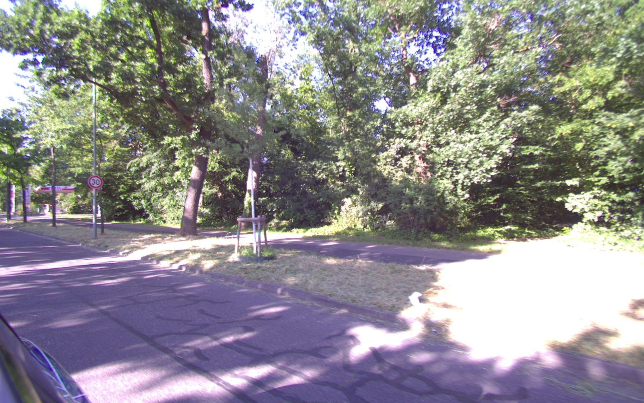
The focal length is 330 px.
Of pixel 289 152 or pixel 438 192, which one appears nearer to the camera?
pixel 438 192

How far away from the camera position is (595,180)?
13178mm

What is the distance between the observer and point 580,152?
1304 cm

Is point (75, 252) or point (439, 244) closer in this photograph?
point (439, 244)

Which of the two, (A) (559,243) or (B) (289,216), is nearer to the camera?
(A) (559,243)

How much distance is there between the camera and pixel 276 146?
10001 millimetres

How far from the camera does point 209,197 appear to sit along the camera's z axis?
22.1 meters

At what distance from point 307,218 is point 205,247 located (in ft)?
27.6

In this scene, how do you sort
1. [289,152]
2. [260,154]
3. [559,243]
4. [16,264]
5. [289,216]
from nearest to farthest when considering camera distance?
[260,154] < [16,264] < [559,243] < [289,216] < [289,152]

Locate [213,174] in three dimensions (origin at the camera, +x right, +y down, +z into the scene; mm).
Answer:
(-7725, -1854, 25068)

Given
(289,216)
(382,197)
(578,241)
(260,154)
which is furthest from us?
(289,216)

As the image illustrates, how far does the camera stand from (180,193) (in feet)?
79.3

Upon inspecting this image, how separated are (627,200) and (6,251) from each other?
2397 centimetres

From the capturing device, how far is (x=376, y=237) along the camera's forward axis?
1399 centimetres

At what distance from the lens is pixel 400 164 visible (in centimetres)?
1572

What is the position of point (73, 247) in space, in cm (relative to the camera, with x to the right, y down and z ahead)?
(-1038, 195, 1424)

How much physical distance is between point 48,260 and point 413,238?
1238 cm

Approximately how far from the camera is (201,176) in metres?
15.3

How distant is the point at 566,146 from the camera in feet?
43.1

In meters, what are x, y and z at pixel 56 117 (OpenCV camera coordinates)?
(-19.32, -5.95, 24.85)

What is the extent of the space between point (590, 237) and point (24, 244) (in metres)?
23.4

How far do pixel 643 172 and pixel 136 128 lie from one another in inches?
1245

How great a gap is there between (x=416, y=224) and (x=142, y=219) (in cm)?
2879
